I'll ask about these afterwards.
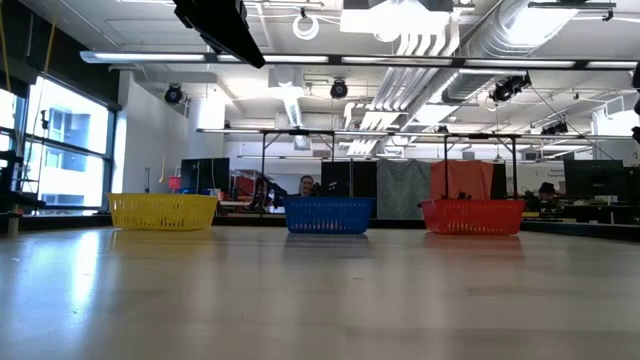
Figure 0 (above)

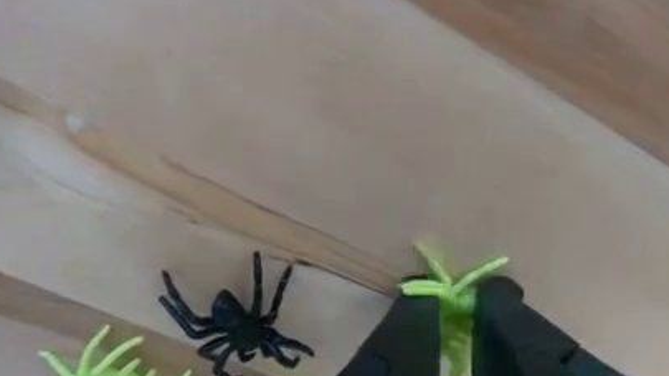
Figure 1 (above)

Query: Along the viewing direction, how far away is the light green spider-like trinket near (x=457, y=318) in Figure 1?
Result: 95 mm.
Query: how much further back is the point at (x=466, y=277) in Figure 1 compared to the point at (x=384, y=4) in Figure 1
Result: 24 mm.
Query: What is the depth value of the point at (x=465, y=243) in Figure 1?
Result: 86 mm.
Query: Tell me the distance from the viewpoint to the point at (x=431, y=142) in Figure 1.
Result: 78 mm.
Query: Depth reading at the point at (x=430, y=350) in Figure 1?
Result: 73 mm.
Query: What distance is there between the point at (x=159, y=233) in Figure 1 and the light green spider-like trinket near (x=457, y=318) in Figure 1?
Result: 52 mm.
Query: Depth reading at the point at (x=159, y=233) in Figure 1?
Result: 85 mm.
